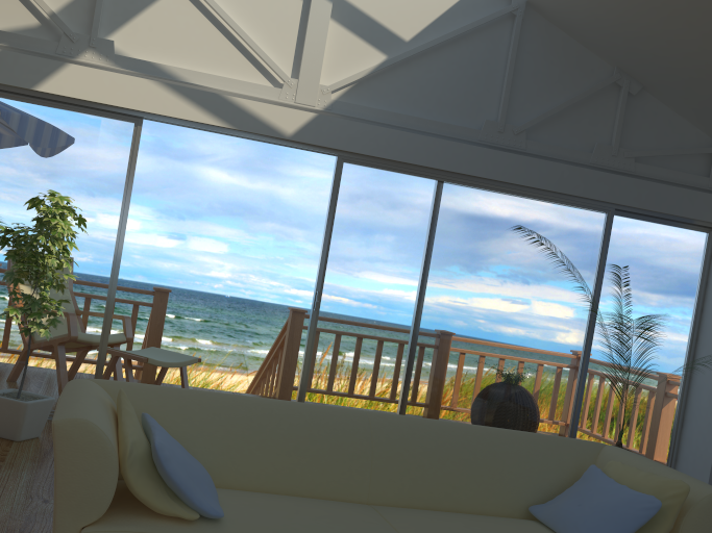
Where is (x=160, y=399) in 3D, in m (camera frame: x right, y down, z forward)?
(-0.76, 0.52, 3.55)

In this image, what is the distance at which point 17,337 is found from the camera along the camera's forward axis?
5713mm

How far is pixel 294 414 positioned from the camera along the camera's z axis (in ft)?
12.1

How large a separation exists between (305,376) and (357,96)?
1.90 m

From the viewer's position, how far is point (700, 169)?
270 inches

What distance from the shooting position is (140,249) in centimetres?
1224

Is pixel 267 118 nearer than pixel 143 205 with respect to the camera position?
Yes

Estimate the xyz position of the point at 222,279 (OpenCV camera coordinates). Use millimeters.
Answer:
(-1819, 179, 12556)

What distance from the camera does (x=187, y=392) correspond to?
3.63 metres

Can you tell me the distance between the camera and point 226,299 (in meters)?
12.6

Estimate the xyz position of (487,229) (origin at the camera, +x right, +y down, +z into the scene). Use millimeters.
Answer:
(907, -255, 6427)

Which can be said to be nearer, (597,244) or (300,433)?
(300,433)

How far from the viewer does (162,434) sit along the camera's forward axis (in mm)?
3103

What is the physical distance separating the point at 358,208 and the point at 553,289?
5.03 feet

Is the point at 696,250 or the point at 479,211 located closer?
the point at 479,211

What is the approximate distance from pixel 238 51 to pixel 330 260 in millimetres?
1484

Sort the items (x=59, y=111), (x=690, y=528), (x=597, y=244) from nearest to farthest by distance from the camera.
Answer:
(x=690, y=528)
(x=59, y=111)
(x=597, y=244)

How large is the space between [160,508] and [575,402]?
4361 mm

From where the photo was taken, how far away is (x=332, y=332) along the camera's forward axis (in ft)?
20.2

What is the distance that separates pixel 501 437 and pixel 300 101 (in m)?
2.93

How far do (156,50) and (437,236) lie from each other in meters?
2.21

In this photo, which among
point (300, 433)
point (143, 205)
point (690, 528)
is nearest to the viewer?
point (690, 528)

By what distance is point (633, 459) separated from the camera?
3854 mm
